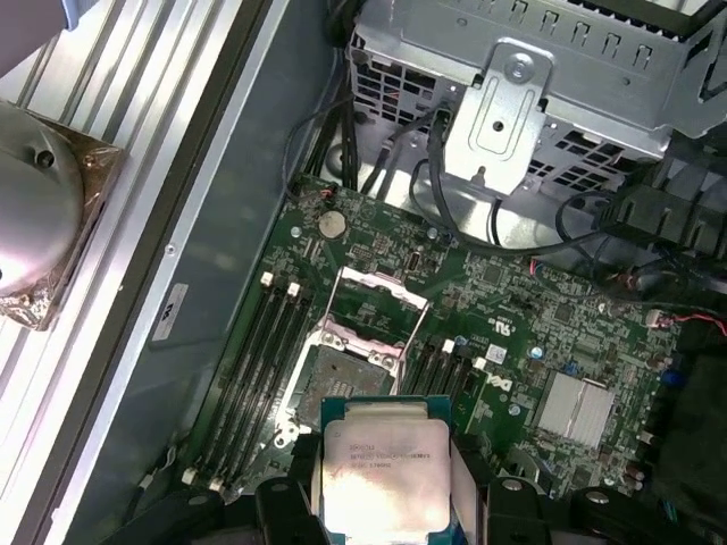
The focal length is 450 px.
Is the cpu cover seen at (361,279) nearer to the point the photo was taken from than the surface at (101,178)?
Yes
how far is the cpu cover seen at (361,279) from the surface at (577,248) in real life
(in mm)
Roughly 163 mm in a straight line.
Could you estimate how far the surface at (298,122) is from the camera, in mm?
Roughly 302 mm.
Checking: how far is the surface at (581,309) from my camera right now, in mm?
The depth is 327 mm.
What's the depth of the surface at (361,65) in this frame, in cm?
Its depth is about 28.2 cm.
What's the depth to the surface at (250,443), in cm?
That's 32.2 cm.
